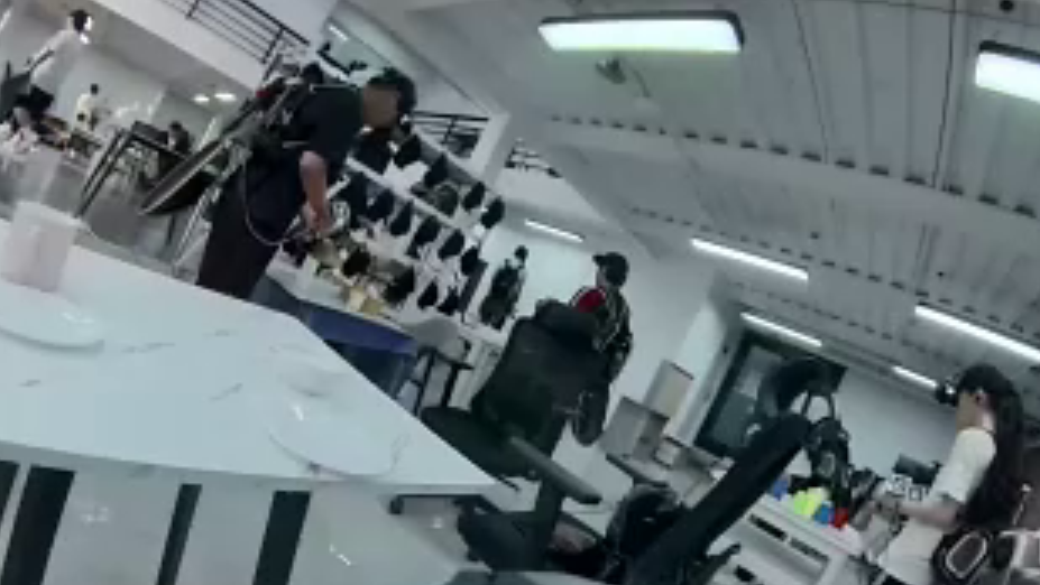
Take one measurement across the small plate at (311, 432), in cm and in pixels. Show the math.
True span ≈ 14.6 cm
Edge pixels: (280, 414), (388, 468)
Apparent span = √((388 - 280)² + (468 - 414)²) = 121 px
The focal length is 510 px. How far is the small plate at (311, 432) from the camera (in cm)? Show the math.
Depth = focal length × true span / apparent span = 510 × 14.6 / 121 = 61.5 cm
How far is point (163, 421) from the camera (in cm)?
42.4
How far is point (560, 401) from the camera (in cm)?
234.2
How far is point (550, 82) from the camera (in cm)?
405.2
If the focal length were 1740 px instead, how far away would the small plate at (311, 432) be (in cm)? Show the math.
Depth = focal length × true span / apparent span = 1740 × 14.6 / 121 = 210.0 cm
